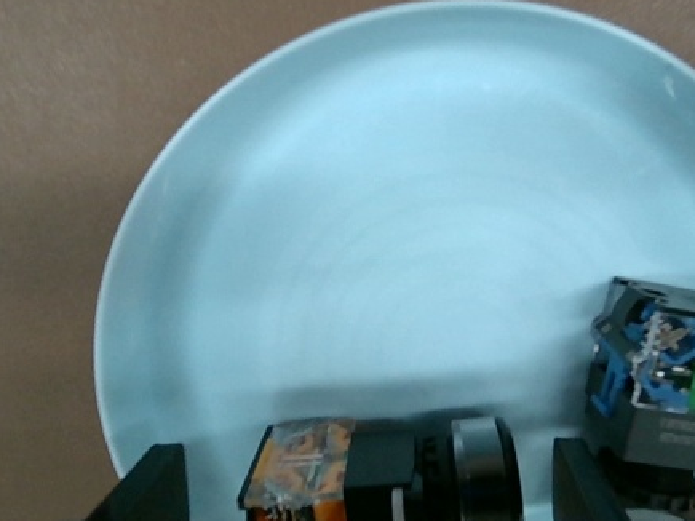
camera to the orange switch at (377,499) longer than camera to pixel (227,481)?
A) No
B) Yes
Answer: A
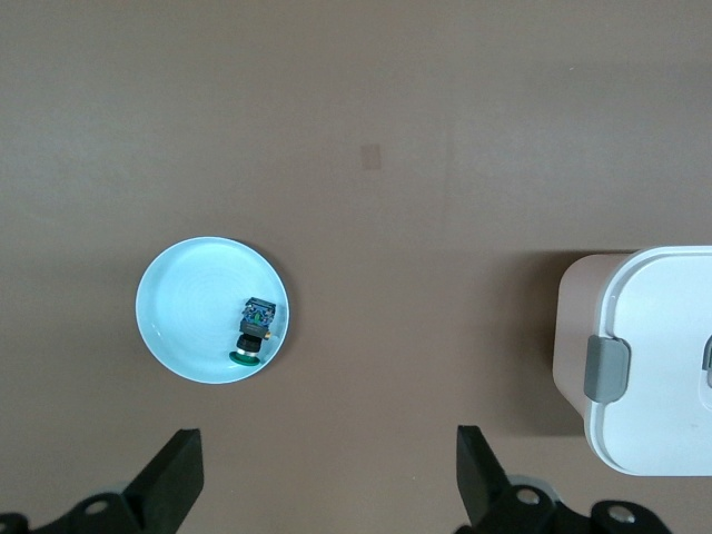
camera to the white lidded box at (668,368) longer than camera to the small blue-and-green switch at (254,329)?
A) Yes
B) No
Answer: B
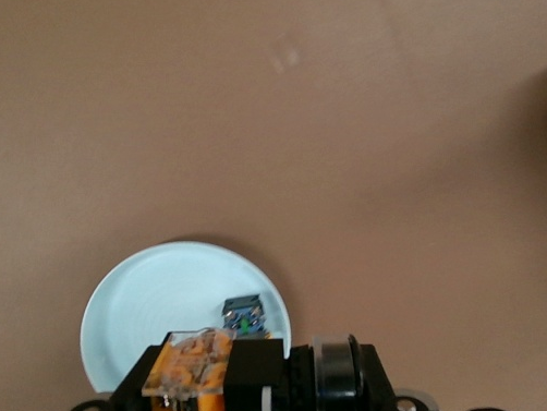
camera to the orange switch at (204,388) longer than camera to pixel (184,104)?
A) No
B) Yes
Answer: A
